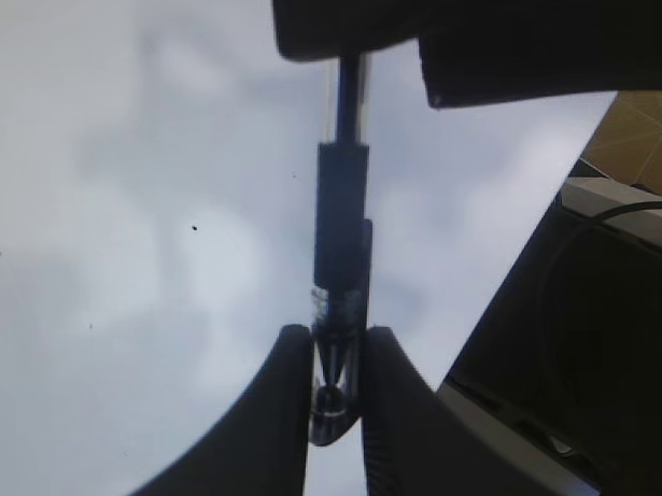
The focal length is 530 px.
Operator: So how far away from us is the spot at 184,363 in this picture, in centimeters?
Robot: 26.6 cm.
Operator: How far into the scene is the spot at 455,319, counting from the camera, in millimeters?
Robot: 269 mm.
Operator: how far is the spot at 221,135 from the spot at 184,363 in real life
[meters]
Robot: 0.114 m.
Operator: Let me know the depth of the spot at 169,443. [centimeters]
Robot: 26.9 cm.
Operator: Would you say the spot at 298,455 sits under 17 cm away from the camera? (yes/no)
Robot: Yes.
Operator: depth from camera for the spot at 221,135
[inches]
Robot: 10.1 in.
